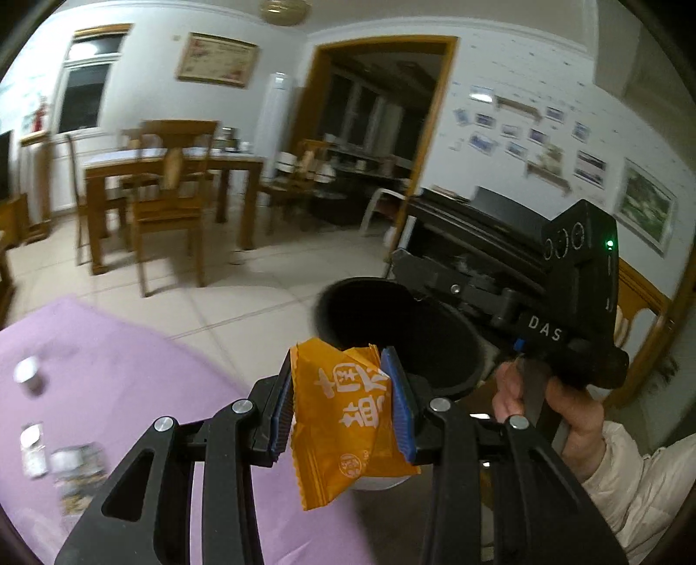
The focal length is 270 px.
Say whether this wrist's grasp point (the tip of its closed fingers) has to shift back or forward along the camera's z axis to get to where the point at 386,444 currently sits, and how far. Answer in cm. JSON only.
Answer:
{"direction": "back", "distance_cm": 3.2}

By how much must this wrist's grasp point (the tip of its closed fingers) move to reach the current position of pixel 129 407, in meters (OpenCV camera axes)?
(-0.191, 0.068, 0.039)

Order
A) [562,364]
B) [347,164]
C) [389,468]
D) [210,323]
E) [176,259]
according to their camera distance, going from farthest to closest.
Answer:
[347,164] → [176,259] → [210,323] → [562,364] → [389,468]

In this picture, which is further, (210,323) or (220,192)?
(220,192)

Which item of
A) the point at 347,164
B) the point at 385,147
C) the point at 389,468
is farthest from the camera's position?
the point at 385,147

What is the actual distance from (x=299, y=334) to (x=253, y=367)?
38.0 cm

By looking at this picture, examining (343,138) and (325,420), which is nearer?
(325,420)

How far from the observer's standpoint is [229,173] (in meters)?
2.43

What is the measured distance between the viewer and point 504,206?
1542mm

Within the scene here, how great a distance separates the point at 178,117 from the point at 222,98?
2.093ft

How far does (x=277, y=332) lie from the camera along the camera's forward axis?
1.46 m

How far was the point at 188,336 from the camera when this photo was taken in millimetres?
1220

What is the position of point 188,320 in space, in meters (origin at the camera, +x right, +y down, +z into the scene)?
(-0.848, 0.156, 1.310)

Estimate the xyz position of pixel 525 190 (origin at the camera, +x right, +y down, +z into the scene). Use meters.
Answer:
(1.377, -0.769, 1.588)

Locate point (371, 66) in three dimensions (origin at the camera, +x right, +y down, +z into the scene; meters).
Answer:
(0.450, -3.532, 3.097)

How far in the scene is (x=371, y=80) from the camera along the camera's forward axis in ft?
11.94

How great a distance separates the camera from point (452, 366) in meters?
0.43

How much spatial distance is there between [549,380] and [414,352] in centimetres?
38.3

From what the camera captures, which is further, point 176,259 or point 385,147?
point 385,147

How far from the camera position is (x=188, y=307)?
140.7 centimetres

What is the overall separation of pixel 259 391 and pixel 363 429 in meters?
0.04

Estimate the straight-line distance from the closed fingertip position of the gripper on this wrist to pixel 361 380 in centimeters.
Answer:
2.5

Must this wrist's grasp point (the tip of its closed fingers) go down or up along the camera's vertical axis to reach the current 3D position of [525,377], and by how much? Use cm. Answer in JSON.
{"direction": "down", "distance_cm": 2.7}

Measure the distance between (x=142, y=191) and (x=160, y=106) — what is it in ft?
3.58

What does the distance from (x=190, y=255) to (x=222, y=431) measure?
2.21 m

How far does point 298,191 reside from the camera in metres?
2.75

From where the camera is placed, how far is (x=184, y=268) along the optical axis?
5.667 feet
